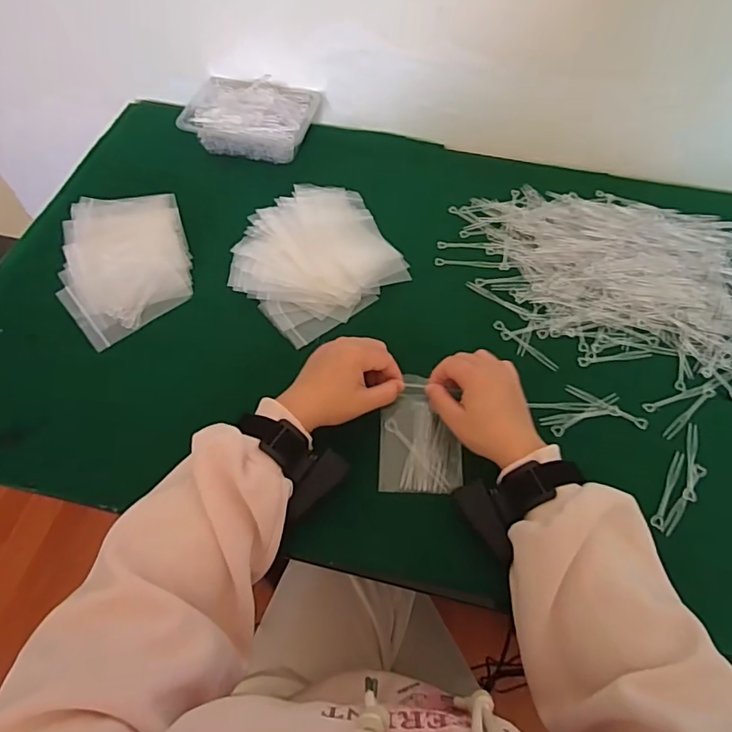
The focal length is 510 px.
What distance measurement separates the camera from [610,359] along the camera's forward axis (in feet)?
1.847

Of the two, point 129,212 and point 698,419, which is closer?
point 698,419

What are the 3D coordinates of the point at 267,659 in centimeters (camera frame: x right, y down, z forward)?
(-11.1, 33.3, 57.9)

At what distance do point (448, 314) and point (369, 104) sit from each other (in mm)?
366

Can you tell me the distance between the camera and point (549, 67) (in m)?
0.681

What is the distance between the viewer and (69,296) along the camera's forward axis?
22.24 inches

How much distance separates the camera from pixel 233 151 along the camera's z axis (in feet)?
2.376

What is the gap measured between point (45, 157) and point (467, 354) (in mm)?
915

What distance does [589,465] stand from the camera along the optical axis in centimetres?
50.0

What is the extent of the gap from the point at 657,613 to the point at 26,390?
607mm

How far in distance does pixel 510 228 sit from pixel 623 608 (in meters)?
0.453

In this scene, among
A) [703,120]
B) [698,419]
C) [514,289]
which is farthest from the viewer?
[703,120]

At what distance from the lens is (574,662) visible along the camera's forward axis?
0.381 meters

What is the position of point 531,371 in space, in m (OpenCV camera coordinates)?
(0.181, 0.006, 0.558)

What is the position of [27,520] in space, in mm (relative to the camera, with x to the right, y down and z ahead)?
(-804, 368, 1213)

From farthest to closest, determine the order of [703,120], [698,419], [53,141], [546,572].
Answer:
[53,141] > [703,120] > [698,419] > [546,572]

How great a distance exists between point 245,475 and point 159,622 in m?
0.117

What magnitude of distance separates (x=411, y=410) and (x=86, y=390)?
0.345m

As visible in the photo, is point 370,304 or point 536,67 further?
point 536,67

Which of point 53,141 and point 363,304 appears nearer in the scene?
point 363,304

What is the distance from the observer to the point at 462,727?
30.4cm

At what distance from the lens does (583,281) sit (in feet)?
1.998

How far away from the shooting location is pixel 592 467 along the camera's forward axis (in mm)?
498
